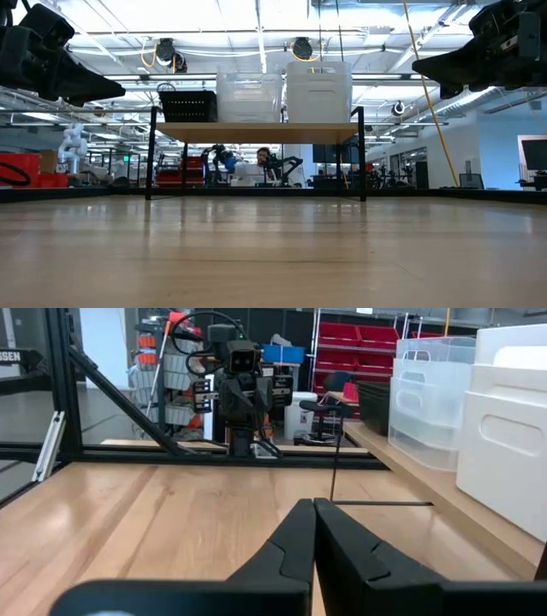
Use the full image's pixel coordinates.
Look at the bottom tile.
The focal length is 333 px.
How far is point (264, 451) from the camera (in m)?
0.767
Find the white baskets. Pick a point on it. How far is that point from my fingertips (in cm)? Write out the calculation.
Where the fingertips would meet: at (311, 510), depth ≈ 10.9 cm
White baskets: at (534, 443), depth ≈ 20.1 cm
Ahead = object depth - fingertip depth = 20.1 - 10.9 = 9.2 cm
Right of the fingertips ≈ 14.6 cm
Down from the fingertips ≈ -2.5 cm
Straight-line distance = √(ahead² + right² + down²) = √(9.2² + 14.6² + (-2.5)²) = 17.4 cm
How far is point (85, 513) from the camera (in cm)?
49.1
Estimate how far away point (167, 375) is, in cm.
261.2
